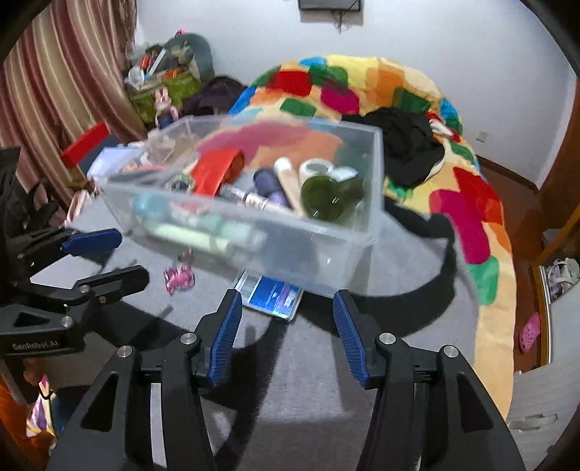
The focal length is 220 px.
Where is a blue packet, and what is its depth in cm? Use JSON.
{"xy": [272, 295], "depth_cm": 15.5}
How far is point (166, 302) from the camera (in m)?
0.160
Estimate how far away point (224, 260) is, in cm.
17.2
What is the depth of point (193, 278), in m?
0.174
